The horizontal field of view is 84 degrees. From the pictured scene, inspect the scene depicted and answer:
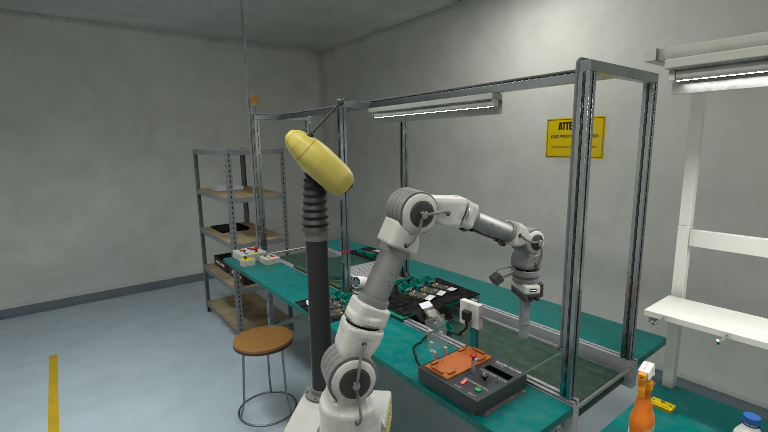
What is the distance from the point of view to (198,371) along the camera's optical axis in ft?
9.564

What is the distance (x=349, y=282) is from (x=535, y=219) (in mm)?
1727

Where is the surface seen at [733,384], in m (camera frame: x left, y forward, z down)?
(-1.961, 2.385, 0.946)

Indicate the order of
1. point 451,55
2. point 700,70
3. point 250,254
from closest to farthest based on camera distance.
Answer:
point 700,70
point 250,254
point 451,55

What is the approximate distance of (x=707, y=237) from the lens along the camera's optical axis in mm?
1216

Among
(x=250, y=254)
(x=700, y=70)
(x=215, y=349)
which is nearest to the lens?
(x=700, y=70)

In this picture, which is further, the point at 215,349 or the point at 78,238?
the point at 78,238

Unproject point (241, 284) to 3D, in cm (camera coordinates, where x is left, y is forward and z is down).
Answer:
(111.8, 333.4, 53.7)

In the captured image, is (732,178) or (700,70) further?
(732,178)

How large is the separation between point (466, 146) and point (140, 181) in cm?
331.8

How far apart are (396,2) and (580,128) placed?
2952mm

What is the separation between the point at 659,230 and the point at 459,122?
5.881 feet

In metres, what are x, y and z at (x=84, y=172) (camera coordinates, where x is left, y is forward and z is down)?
(2.886, 4.095, -0.419)

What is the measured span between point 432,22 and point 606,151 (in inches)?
78.83

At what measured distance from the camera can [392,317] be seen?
1.904 meters

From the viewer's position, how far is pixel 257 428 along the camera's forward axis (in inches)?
91.29

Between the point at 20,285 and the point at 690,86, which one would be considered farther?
the point at 20,285

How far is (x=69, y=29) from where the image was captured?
3894 millimetres

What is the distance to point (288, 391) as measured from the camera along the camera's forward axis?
8.735ft

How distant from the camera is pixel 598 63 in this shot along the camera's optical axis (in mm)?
1123

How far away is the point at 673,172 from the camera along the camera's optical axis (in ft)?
8.197

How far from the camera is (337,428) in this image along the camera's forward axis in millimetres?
846

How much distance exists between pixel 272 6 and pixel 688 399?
384.0 centimetres
